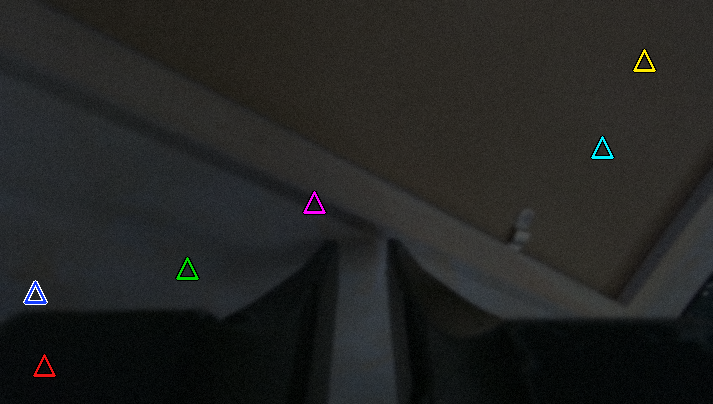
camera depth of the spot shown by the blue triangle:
5.0 in
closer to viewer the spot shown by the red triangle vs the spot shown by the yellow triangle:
the spot shown by the red triangle
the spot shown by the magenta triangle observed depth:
5.7 in
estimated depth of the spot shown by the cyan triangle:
6.5 in
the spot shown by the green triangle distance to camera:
5.5 in
